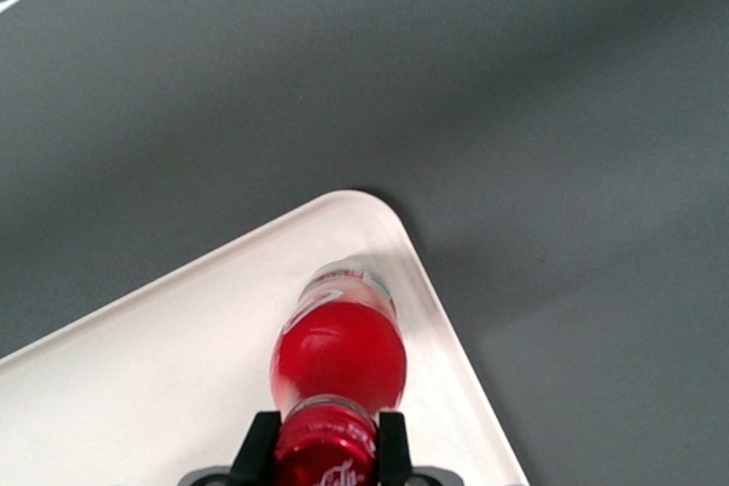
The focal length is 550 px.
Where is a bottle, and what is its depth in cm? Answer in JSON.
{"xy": [339, 360], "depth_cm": 17.2}
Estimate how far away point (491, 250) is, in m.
0.309
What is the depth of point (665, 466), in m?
0.311
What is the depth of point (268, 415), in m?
0.150
